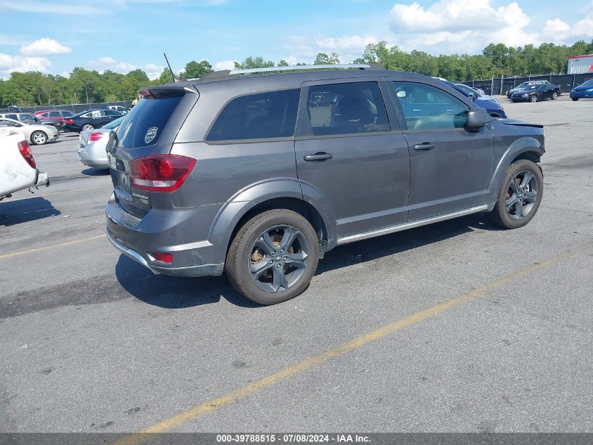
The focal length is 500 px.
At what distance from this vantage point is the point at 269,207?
422 cm

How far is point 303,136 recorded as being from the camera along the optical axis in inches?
166

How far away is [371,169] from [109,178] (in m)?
8.84

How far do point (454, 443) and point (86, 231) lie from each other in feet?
19.5

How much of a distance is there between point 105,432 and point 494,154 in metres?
4.64

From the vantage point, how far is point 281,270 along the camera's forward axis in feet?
13.9

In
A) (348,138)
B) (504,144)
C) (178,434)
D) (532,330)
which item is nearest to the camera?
(178,434)

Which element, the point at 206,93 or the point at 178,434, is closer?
the point at 178,434

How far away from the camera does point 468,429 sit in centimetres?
263

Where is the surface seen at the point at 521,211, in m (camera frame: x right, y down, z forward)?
(2.70, -0.13, 5.93)

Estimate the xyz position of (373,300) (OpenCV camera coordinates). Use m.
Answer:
(0.66, 0.67, 4.23)

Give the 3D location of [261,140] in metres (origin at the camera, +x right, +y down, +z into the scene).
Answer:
(-0.28, -0.67, 4.05)

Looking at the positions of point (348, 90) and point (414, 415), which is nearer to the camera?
point (414, 415)

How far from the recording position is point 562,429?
102 inches

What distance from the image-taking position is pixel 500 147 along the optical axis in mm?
5502

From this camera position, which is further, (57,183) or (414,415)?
(57,183)

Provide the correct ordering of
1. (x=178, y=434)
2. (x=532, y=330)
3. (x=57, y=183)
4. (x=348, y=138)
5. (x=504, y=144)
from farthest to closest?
(x=57, y=183) > (x=504, y=144) > (x=348, y=138) > (x=532, y=330) > (x=178, y=434)

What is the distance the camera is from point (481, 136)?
530 centimetres

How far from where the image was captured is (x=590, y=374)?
302 cm

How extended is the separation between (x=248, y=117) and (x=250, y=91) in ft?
0.70

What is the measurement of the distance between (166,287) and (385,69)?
119 inches

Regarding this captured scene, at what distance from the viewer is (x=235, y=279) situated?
13.3 ft

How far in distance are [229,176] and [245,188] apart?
0.16 m
